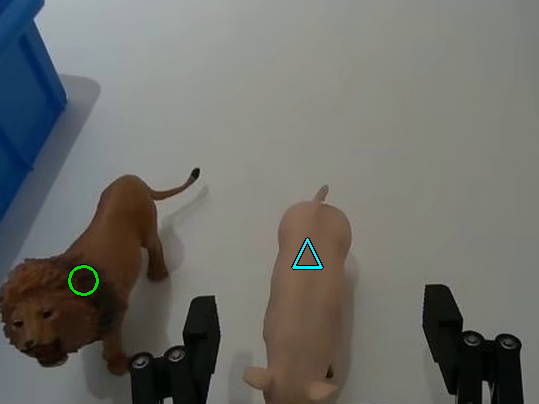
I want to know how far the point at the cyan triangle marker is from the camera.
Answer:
0.181 m.
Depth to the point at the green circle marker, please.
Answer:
0.165 m.
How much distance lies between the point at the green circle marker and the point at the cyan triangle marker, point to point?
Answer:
0.076 m.
